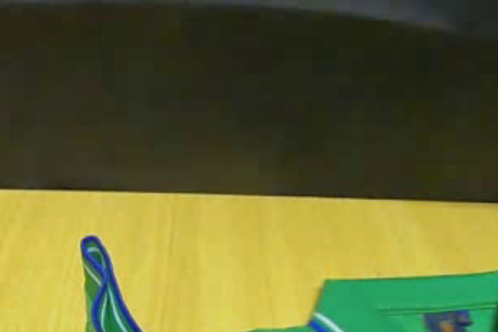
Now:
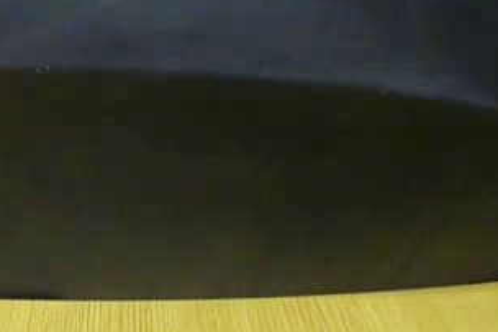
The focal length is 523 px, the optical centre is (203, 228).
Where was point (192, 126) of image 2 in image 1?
[231, 43]
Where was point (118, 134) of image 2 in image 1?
[179, 49]
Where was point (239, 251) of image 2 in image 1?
[271, 149]
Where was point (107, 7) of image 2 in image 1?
out of view
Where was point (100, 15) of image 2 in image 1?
out of view
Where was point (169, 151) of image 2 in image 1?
[215, 62]
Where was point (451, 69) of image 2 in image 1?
[420, 3]
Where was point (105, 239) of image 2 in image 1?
[167, 135]
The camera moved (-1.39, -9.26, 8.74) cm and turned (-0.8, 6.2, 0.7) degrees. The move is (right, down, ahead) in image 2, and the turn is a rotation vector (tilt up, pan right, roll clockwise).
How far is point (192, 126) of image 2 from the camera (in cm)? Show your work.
In image 1: (231, 43)
Lens distortion: too large to triangulate
Depth ≈ 24.9 cm
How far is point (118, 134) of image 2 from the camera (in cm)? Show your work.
In image 1: (179, 49)
Lens distortion: too large to triangulate
Depth ≈ 24.7 cm
